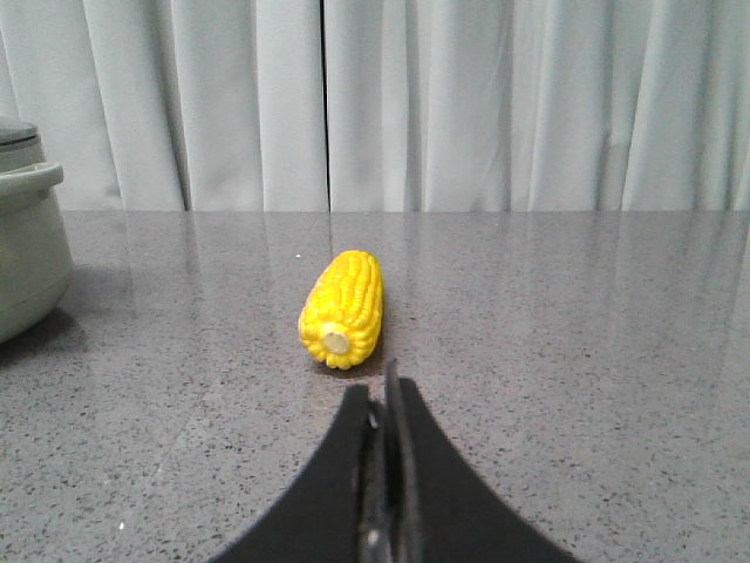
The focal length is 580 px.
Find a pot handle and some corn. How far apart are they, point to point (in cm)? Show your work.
Pot handle: at (29, 181), depth: about 34.5 cm
Corn: at (342, 307), depth: about 35.0 cm
Difference across the image: about 20.0 cm
Depth difference = 35.0 - 34.5 = 0.5 cm
Straight-line distance = sqrt(difference across the image^2 + depth difference^2) = sqrt(20.0^2 + 0.5^2) = 20.0 cm
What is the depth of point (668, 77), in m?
0.693
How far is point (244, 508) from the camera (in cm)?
25.3
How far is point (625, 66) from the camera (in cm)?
70.0
